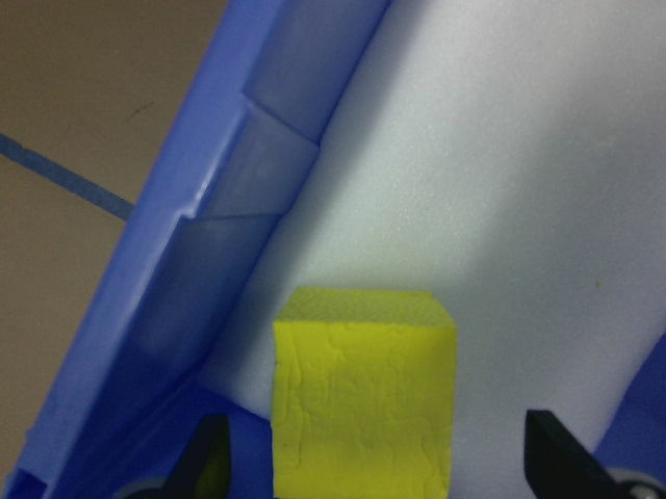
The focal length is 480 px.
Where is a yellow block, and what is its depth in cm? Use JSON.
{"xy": [364, 399], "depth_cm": 15.4}
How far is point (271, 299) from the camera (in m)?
0.216
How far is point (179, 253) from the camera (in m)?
0.117
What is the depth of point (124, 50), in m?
0.240
